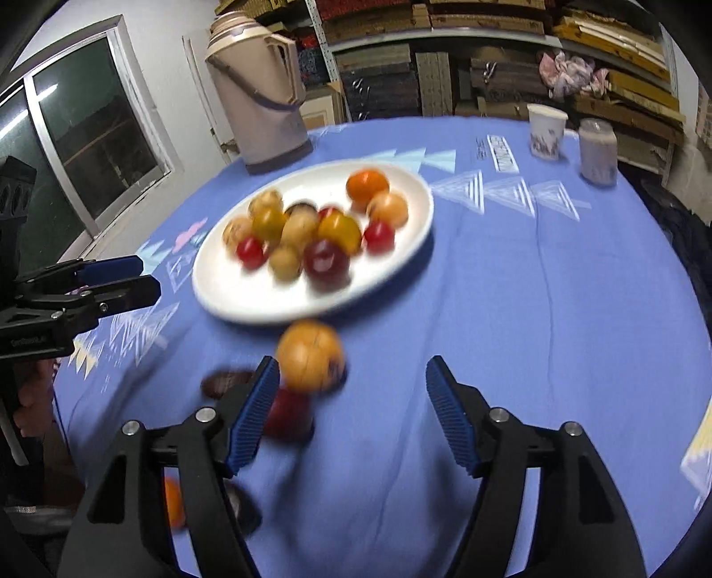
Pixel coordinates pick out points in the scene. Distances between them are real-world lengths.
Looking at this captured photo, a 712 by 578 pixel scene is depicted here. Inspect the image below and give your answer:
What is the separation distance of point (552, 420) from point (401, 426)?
95mm

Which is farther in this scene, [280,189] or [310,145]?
[310,145]

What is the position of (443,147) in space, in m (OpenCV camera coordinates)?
(0.159, -0.251, 0.405)

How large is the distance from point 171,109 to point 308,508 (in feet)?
5.55

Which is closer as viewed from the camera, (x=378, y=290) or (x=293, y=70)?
(x=378, y=290)

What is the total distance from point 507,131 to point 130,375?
2.411ft

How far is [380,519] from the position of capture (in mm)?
110

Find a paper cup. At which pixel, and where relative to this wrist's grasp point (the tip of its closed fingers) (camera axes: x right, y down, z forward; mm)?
(546,131), offset (303, -289, 161)

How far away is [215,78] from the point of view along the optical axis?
1.192 ft

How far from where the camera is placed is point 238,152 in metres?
1.46

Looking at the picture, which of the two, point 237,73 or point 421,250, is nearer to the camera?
point 421,250

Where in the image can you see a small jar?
(599,151)

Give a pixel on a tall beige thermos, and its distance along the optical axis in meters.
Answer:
(262, 89), 0.390 meters

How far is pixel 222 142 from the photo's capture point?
1343 millimetres

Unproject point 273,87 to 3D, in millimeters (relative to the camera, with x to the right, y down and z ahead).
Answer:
(-150, -393, 400)

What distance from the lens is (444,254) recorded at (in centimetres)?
23.3

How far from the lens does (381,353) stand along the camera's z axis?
185 mm

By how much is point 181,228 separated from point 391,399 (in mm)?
483

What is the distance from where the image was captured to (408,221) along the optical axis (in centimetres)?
25.5

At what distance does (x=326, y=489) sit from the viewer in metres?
0.13
